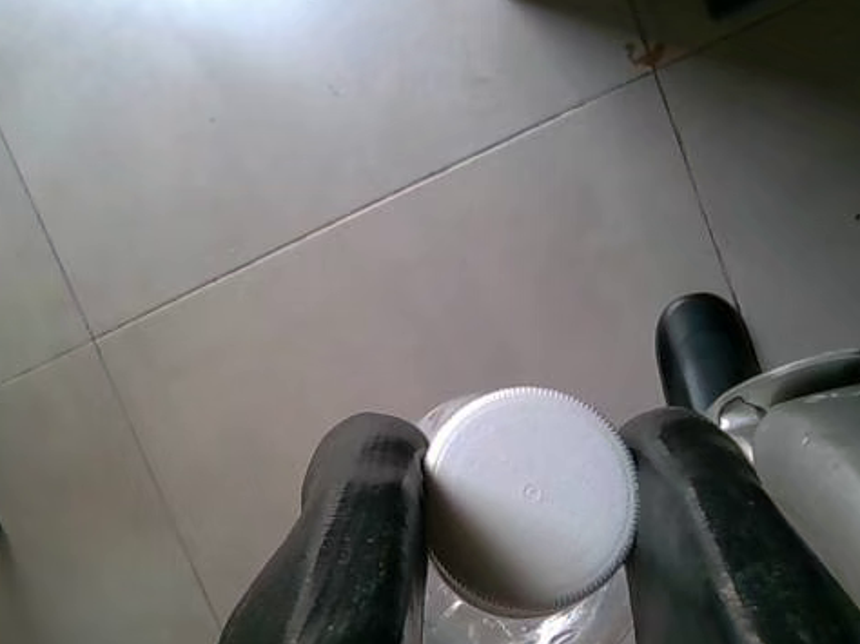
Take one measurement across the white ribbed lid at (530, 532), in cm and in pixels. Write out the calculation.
True span ≈ 2.7 cm
Endpoints: (530, 389), (530, 614)
Span in the image = 614 − 389 = 225 px
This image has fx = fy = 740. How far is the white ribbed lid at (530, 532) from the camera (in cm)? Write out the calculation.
Depth = focal length × true span ÷ span in the image = 740 × 2.7 ÷ 225 = 8.9 cm
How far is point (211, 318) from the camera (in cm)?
69.1
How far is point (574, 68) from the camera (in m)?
0.57
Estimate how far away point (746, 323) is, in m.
0.58
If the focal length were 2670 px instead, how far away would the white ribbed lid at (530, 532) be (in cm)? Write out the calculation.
Depth = focal length × true span ÷ span in the image = 2670 × 2.7 ÷ 225 = 32.0 cm
